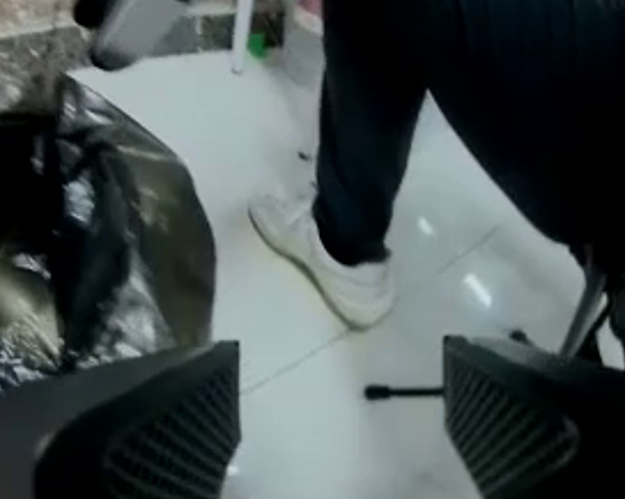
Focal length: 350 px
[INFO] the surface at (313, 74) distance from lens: 78.0 cm
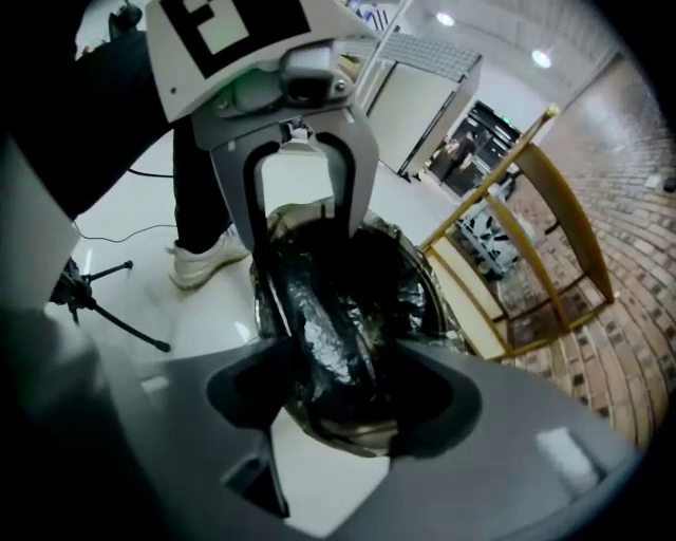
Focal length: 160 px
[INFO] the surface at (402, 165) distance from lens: 172.7 cm
